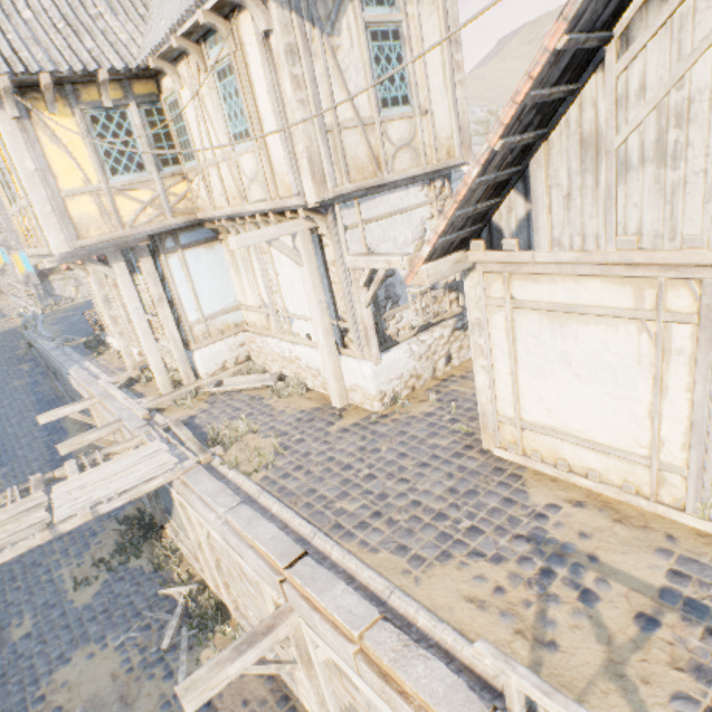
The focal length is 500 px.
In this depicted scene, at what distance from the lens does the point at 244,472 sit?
828 cm

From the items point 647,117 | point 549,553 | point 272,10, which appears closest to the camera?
point 647,117

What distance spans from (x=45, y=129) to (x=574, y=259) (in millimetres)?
9685

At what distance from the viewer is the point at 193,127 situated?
1013 cm

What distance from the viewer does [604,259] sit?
513 cm

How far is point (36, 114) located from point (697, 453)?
1172cm

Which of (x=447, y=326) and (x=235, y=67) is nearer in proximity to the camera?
(x=235, y=67)

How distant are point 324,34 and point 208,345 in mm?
7505

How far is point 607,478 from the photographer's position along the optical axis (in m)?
6.23

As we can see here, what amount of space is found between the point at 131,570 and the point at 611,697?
10998mm

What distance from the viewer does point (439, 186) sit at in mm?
10107

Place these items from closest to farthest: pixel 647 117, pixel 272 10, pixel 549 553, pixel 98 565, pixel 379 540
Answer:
pixel 647 117 < pixel 549 553 < pixel 379 540 < pixel 272 10 < pixel 98 565

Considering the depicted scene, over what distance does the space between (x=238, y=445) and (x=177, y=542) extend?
415cm

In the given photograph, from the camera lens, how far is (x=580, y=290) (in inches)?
220

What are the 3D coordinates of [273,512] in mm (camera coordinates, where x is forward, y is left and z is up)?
(7263, 1222, -2344)

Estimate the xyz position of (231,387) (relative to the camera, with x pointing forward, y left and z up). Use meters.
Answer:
(11.83, 2.97, -0.78)

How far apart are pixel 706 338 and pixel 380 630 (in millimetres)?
4270

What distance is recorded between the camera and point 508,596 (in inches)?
203

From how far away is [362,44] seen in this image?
8210mm

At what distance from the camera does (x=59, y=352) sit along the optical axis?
19.1 metres

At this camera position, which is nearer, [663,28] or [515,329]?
[663,28]

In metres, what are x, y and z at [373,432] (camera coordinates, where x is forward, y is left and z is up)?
(8.93, -0.31, -1.40)

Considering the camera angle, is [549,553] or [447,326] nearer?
[549,553]
